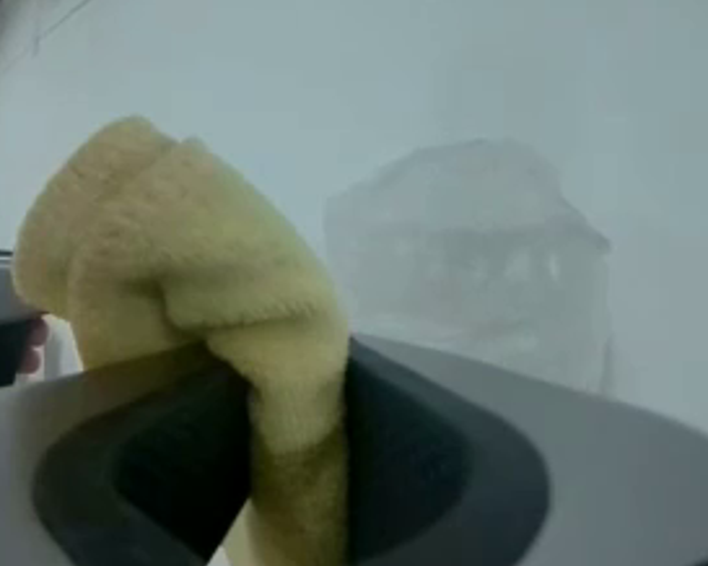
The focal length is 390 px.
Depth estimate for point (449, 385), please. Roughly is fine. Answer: 9 centimetres
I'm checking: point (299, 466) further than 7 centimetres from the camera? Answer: yes
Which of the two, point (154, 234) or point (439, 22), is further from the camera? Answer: point (439, 22)
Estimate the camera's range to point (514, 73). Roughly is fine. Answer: 46 centimetres
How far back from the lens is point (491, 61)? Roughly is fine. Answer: 47 centimetres
